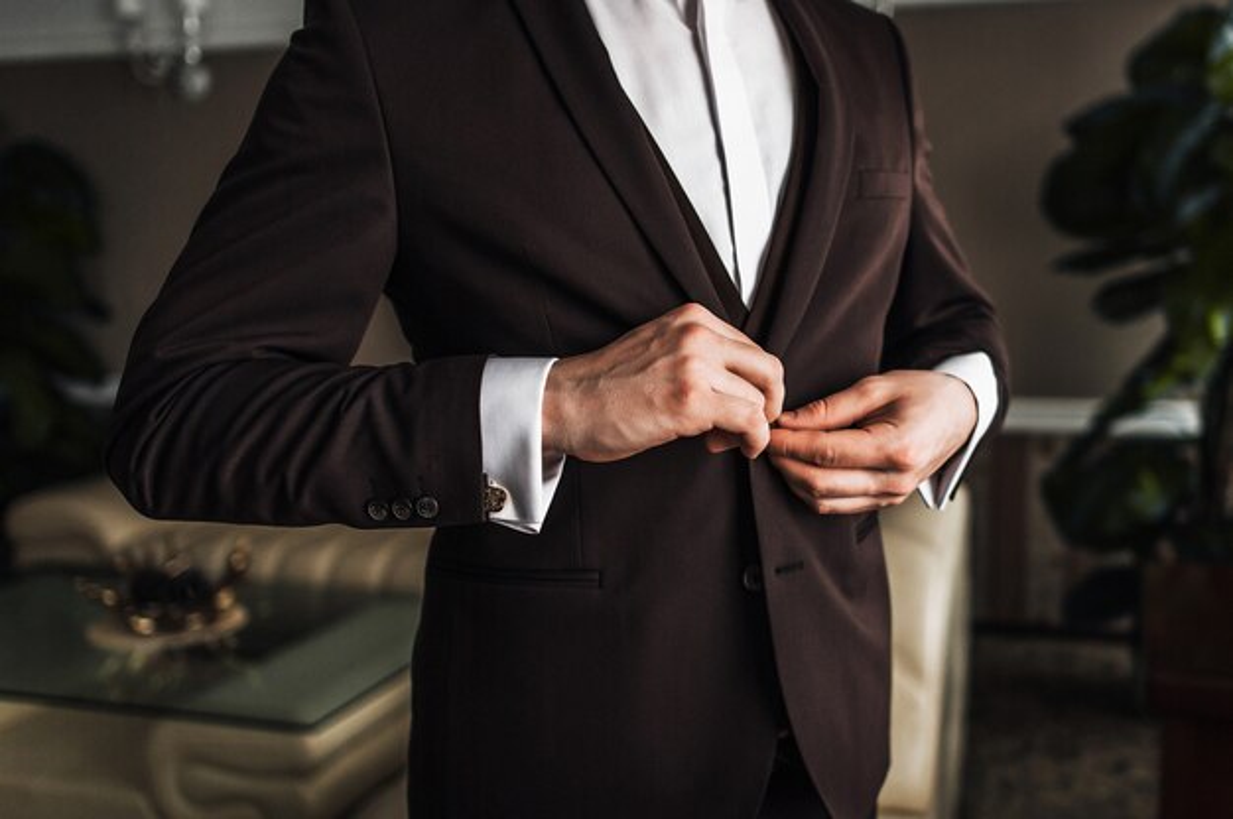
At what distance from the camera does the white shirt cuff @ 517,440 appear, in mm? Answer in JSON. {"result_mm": 1152}
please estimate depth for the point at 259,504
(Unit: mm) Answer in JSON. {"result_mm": 1147}
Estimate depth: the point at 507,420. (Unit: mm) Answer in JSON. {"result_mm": 1149}
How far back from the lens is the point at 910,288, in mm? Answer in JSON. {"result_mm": 1433}
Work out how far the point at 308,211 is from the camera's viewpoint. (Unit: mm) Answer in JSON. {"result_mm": 1188}
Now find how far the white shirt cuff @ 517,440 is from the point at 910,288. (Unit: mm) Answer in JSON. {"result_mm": 412}
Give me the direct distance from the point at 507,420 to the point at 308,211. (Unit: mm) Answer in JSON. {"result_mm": 185}
